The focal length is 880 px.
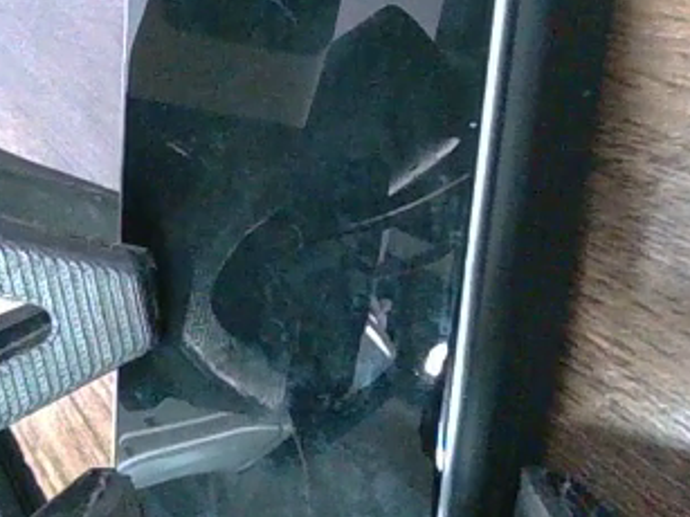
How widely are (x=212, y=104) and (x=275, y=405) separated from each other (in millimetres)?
41

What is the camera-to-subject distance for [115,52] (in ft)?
0.621

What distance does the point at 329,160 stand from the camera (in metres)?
0.100

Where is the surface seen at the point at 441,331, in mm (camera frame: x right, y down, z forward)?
(10, 7, 89)

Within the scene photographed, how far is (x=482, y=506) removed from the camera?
9.2 centimetres

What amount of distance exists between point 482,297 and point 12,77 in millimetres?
212

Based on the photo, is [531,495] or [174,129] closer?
[531,495]

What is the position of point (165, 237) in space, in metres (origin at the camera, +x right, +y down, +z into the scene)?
(-0.027, -0.003, 0.132)

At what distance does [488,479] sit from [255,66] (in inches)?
2.22

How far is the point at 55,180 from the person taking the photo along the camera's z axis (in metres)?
0.150

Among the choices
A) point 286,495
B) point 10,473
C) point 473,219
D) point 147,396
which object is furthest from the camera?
point 10,473

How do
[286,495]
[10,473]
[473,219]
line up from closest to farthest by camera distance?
[473,219]
[286,495]
[10,473]

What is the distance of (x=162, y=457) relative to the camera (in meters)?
0.138

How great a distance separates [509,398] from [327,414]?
0.025 metres

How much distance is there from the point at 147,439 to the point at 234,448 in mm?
26

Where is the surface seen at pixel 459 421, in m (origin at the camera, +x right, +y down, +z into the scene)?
(0.011, 0.016, 0.090)

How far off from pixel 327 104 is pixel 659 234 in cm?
3.8

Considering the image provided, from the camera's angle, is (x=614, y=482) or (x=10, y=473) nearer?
(x=614, y=482)

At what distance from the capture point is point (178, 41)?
12.4cm

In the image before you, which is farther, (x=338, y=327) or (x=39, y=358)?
(x=39, y=358)

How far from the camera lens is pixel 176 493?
0.136m

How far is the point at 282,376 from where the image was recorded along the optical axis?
0.367ft

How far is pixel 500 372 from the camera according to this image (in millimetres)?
88
